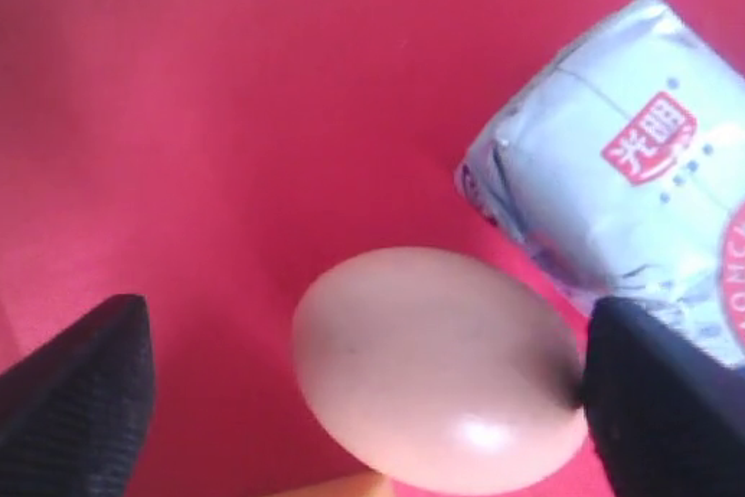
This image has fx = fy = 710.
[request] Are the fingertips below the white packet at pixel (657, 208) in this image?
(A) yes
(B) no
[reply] A
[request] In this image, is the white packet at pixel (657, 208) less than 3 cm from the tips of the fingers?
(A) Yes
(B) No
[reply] B
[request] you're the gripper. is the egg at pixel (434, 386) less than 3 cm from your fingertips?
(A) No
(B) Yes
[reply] B
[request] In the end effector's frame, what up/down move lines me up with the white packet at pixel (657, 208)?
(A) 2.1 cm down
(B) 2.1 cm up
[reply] B
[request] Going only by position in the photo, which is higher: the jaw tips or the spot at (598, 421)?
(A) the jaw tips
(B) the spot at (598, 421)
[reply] A
